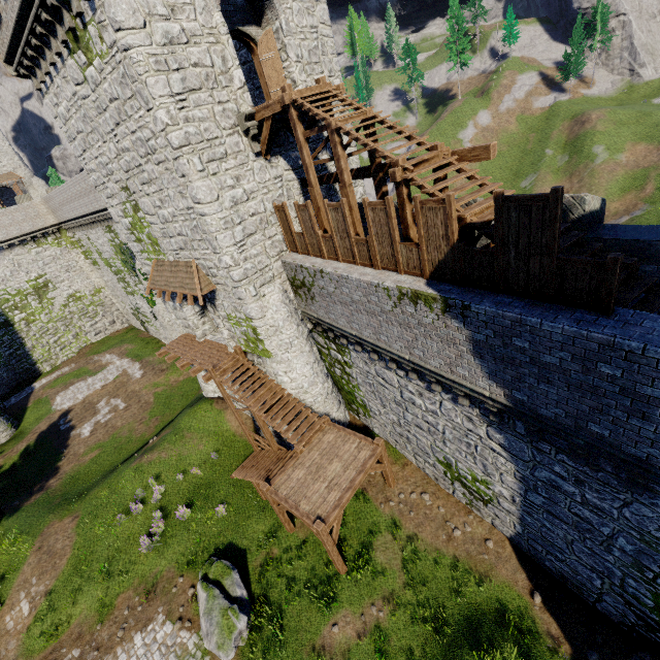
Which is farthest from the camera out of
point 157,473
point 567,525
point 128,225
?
point 157,473

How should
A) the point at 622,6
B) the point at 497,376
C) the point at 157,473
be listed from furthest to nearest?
the point at 622,6 > the point at 157,473 > the point at 497,376

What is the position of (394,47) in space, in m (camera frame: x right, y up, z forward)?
(14.79, 64.74, 75.75)

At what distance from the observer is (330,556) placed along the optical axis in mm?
12109

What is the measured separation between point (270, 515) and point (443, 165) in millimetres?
15957

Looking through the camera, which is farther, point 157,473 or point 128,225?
point 157,473

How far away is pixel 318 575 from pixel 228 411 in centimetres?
1164

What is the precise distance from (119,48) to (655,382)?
1565cm

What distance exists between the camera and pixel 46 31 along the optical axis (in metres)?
11.7

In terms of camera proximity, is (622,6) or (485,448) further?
(622,6)

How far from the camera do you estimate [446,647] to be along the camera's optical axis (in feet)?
33.8

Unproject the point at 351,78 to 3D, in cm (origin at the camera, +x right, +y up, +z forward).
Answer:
(494, 5864, 7706)

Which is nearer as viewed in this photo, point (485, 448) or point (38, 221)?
point (485, 448)

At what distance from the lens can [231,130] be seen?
12.2 meters

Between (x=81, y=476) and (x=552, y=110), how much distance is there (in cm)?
8055

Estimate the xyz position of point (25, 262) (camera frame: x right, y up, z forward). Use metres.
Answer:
(-31.48, 6.98, 34.09)

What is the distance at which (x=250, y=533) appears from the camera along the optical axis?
15.3 metres

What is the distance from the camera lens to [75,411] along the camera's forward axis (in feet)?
92.4

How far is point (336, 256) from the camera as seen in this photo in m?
12.1

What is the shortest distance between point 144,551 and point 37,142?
100 meters

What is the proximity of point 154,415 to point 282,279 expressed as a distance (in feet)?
58.7

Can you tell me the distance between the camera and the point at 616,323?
221 inches

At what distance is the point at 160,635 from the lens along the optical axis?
1290 cm
